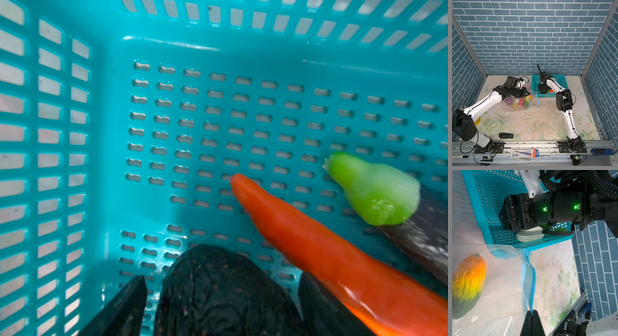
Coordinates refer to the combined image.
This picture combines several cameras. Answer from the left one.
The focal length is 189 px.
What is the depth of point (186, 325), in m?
0.07
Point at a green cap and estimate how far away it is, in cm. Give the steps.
Location: (374, 189)
Opposite edges: (362, 217), (377, 164)
Apparent size = √((377 − 362)² + (217 − 164)²) = 55 px
Physical size ≈ 2.7 cm
Depth = focal length × physical size ÷ apparent size = 189 × 2.7 ÷ 55 = 9.3 cm
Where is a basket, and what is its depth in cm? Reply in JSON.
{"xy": [208, 130], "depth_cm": 11.6}
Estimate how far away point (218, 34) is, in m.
0.10
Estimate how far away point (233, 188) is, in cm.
11.0
